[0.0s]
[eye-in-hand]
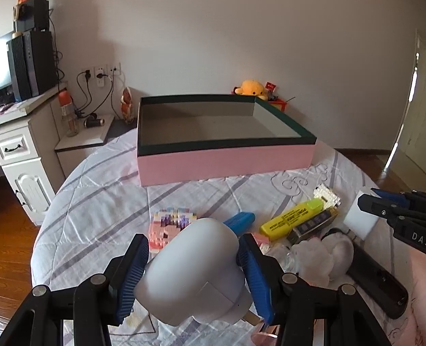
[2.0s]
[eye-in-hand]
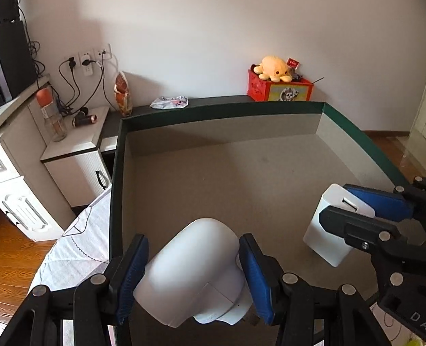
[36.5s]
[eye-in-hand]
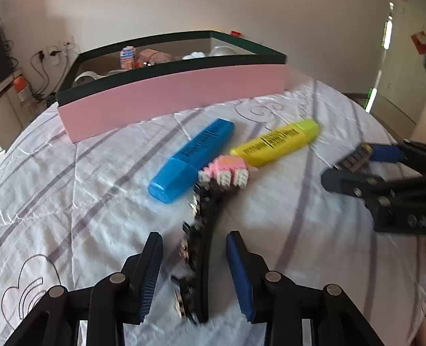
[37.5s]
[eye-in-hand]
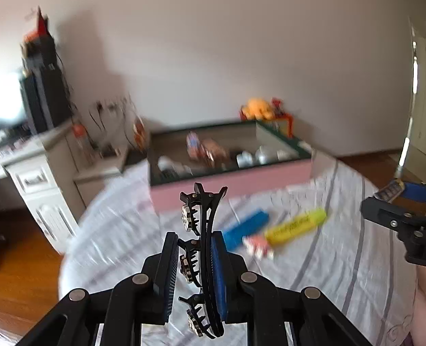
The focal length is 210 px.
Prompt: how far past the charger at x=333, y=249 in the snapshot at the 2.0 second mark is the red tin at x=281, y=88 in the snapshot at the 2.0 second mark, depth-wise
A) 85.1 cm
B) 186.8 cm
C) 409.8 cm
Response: A)

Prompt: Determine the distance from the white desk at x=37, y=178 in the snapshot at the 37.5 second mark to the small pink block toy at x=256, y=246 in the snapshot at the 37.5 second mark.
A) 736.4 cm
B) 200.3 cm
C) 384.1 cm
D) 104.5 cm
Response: D)

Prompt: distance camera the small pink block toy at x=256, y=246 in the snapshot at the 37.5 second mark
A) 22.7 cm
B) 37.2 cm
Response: A)

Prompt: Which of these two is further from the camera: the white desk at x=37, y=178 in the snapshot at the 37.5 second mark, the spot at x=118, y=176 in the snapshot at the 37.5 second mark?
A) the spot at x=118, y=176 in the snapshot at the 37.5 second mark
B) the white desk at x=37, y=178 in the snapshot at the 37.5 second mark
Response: A)

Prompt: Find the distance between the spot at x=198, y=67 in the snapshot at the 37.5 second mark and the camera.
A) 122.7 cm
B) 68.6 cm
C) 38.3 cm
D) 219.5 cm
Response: A)

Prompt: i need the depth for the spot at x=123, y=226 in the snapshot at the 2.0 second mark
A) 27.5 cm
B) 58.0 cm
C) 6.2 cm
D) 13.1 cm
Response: D)

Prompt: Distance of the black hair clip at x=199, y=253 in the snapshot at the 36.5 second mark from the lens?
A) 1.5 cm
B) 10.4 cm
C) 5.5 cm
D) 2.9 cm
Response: B)

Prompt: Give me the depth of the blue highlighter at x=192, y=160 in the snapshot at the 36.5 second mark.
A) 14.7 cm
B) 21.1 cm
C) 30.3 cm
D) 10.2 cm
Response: A)

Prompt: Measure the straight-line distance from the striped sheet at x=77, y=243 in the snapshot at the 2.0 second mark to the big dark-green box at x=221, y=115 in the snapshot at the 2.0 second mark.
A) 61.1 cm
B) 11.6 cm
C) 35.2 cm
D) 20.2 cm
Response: D)

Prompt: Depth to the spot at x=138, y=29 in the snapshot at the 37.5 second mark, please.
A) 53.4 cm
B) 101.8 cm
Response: B)

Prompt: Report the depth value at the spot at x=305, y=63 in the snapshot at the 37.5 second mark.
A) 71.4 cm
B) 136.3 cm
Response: B)

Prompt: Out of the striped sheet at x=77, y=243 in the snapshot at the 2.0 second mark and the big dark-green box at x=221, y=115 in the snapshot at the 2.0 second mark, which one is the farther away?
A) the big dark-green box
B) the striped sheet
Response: A)

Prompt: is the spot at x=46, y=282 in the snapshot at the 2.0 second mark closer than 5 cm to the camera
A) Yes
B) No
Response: B)

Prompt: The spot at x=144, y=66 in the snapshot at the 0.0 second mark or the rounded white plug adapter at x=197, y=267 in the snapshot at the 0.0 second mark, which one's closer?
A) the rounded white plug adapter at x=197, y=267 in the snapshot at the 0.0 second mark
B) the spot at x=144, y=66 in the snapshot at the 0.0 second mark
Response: A)

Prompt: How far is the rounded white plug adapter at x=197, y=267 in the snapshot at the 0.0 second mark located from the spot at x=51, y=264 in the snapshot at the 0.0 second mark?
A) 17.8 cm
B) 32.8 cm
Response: A)

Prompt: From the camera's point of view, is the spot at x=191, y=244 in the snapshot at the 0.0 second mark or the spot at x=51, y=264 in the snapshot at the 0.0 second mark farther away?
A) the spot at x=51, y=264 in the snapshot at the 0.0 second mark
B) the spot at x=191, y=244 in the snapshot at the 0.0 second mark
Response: A)

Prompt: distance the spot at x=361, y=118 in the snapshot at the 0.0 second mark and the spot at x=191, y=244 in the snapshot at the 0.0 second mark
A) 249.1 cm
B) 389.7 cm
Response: A)

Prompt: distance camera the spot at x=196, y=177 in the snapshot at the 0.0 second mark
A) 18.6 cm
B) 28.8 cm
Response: B)

